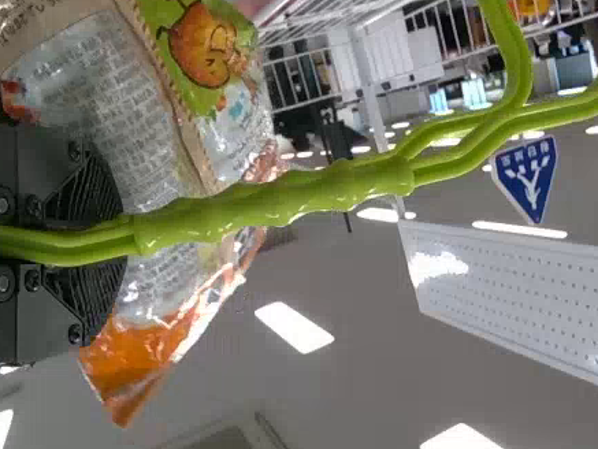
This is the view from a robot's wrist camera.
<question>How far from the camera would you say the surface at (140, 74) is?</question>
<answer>I'd say 186 mm.</answer>
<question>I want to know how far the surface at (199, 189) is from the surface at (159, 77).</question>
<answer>About 42 mm.</answer>
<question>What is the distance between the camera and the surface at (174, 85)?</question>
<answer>Estimated at 196 mm.</answer>
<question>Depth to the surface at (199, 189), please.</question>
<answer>Depth: 201 mm.</answer>
